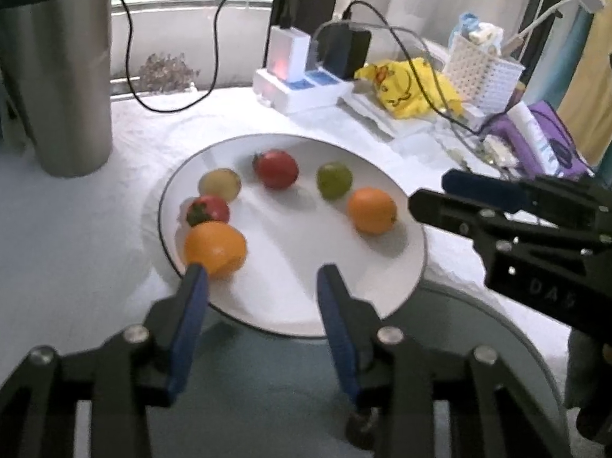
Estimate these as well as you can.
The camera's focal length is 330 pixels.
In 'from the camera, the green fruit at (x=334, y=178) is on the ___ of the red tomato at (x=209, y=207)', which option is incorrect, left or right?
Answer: left
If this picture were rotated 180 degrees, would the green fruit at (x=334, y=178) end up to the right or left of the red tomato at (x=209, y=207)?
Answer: left
